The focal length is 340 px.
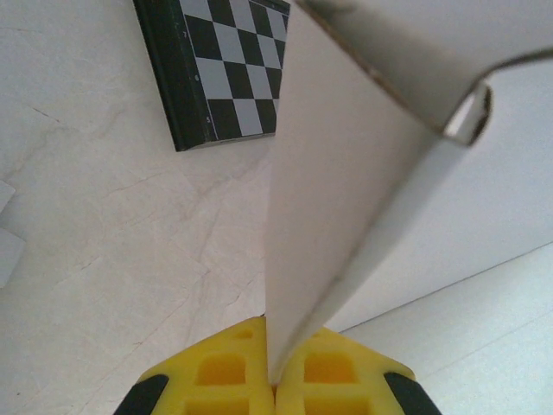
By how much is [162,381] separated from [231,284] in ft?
1.058

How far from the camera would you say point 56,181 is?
0.243 metres

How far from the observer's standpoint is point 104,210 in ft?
0.884

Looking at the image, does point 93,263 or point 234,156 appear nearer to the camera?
point 93,263

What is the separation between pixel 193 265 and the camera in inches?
13.29

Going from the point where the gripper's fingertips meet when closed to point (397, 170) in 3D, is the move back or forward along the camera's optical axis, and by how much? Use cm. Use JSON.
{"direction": "back", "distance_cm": 6.3}

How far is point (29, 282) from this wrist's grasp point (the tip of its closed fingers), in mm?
206

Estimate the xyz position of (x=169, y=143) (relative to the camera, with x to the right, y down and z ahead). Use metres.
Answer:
(-0.100, -0.063, 0.332)

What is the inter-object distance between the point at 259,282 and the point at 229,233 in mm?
79

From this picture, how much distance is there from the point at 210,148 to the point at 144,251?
0.140 m

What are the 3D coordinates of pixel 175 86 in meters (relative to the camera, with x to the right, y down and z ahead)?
(-0.091, -0.116, 0.320)

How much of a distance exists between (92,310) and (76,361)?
0.116 feet

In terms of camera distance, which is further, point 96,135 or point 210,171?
point 210,171

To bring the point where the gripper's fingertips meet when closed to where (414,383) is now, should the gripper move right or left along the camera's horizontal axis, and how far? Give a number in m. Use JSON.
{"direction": "right", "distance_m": 0.025}

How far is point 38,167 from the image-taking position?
234 mm

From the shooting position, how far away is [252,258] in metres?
0.414

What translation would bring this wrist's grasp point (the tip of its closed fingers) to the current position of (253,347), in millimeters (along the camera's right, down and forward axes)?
(-5, -5, -20)

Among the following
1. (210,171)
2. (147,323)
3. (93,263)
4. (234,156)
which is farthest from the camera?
(234,156)

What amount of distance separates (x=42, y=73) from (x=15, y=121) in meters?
0.044

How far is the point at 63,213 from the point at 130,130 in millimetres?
93

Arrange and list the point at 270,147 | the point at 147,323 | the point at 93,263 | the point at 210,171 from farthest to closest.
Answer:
the point at 270,147 → the point at 210,171 → the point at 147,323 → the point at 93,263

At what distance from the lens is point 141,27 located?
0.319 m

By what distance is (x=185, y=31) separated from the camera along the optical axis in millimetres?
312

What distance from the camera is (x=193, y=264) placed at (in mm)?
337

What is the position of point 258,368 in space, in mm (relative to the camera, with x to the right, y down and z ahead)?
(-2, 31, 65)

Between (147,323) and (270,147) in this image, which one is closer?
(147,323)

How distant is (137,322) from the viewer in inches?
11.05
